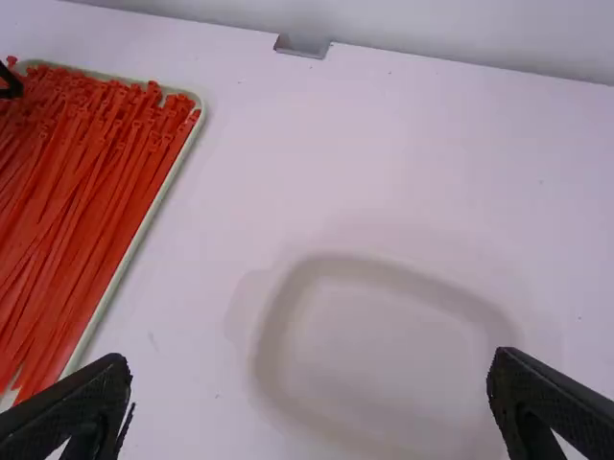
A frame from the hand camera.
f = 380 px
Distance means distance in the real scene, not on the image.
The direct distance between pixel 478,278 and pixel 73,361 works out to 14 inches.
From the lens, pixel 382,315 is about 12 inches away.
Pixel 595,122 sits 15 inches from the camera.
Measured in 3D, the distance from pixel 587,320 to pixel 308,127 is 12 inches.
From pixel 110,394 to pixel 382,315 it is 10 inches.
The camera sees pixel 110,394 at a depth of 3 inches.
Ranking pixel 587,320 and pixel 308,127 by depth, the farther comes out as pixel 308,127.
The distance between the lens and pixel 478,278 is 12 inches.
